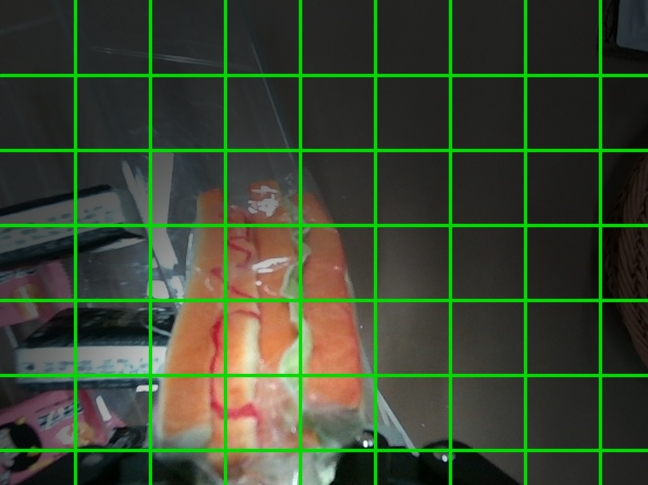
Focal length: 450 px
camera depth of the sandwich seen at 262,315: 4 in
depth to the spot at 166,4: 13 in
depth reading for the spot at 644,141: 15 in
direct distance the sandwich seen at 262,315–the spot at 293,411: 1 in
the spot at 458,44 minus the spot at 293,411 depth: 10 in
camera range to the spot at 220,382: 4 in
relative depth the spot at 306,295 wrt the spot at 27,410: -6 in
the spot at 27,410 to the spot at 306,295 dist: 10 in
